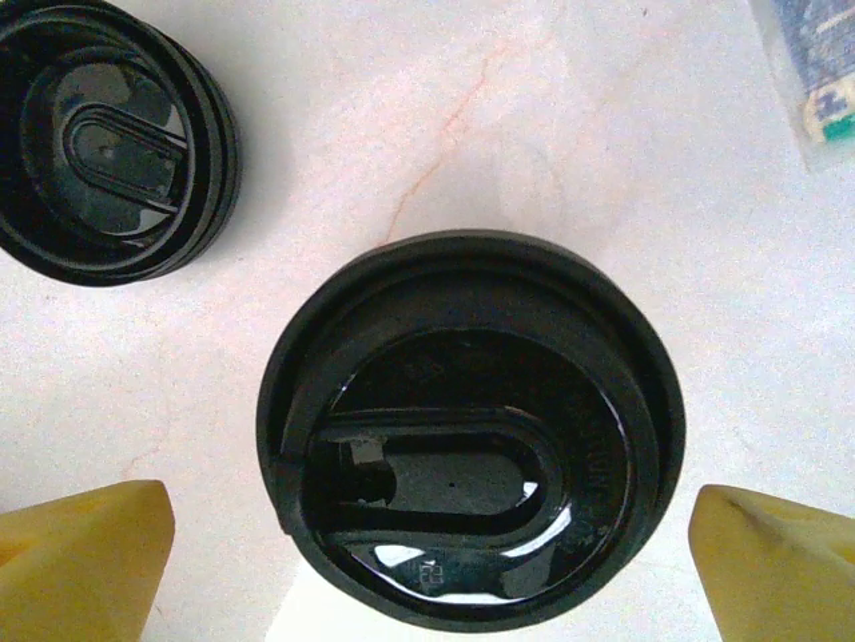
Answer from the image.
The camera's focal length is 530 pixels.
On the wrist cam picture, the takeout coffee located at (468, 428) is away from where the fingers aim, vertically, by 1.3 cm up.
To bring the tool in line with the loose black lid located at (114, 141), nudge it left.
Only counting the approach direction, the takeout coffee located at (468, 428) is forward of the fingertip plane by 0.6 cm.
